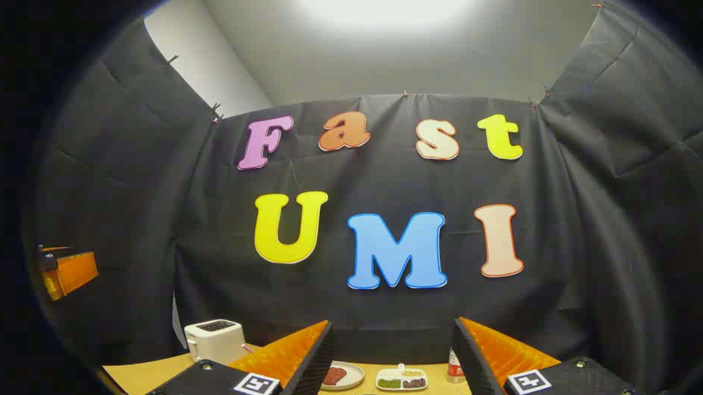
In this image, the depth of the small plate seen at (342,375) is roughly twenty-two inches.
The depth at the divided dish seen at (402,379) is twenty inches.
In this image, the depth of the point at (391,181) is roughly thirty-six inches.
The range from the camera to the point at (330,137) is forty-three inches.
The depth at the point at (492,75) is eighty-one inches.
The point at (420,67) sits eighty-nine inches from the camera.
From the lens, the point at (237,220) is about forty inches away.
